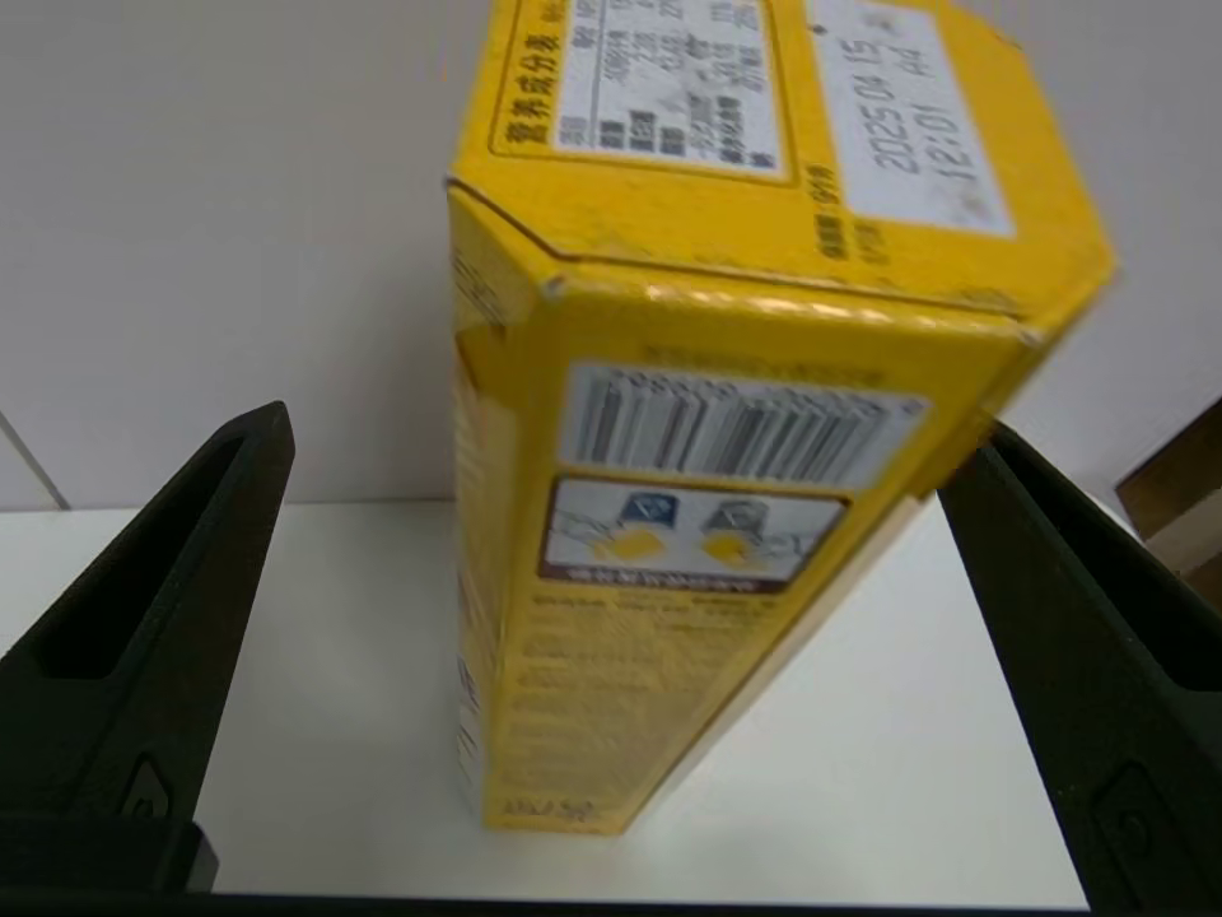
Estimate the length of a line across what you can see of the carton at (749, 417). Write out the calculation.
Real span ≈ 5.4 cm
Edges: (455, 417), (996, 417)
Apparent span = 996 - 455 = 541 px
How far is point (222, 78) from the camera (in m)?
0.16
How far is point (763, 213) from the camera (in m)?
0.07
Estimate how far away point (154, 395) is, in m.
0.24
